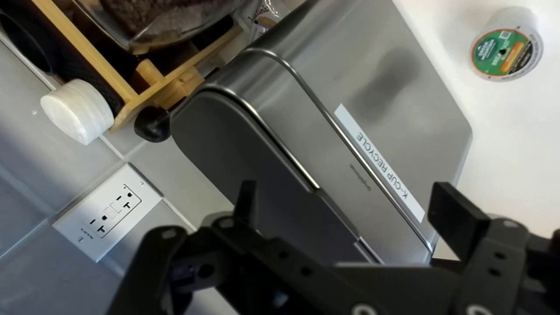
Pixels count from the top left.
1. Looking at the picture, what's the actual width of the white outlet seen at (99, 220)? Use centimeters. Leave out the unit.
6.8
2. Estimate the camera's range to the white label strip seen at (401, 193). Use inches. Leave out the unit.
10.2
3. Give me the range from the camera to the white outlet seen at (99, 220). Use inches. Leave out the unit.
16.0
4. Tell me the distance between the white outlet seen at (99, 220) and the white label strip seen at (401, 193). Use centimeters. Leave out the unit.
36.3
